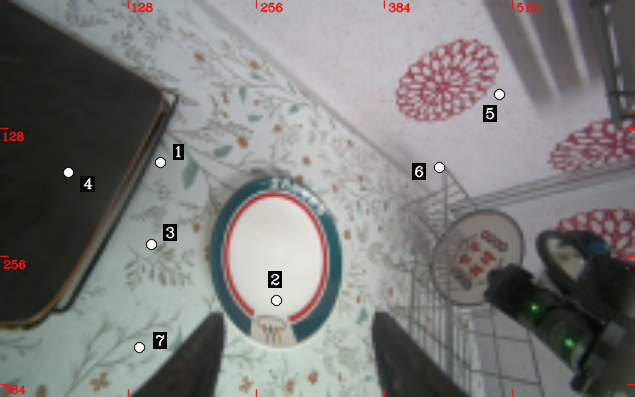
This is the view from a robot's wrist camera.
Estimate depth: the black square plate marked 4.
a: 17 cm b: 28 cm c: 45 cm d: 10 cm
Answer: a
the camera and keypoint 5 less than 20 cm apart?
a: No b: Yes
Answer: a
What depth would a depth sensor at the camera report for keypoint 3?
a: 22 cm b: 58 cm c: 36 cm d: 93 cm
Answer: a
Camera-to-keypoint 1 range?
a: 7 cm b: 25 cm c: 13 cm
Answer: b
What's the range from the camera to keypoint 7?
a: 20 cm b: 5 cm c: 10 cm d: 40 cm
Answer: a
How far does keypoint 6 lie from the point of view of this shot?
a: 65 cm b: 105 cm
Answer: a
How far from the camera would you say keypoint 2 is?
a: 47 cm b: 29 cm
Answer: b
